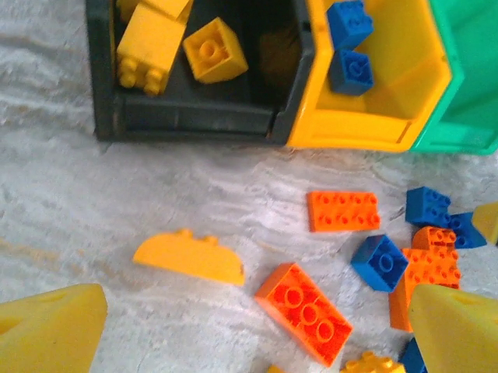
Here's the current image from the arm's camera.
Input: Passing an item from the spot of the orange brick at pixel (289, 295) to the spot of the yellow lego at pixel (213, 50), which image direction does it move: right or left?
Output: Left.
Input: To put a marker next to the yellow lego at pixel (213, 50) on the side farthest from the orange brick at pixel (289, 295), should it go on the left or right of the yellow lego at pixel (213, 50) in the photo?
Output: Left.
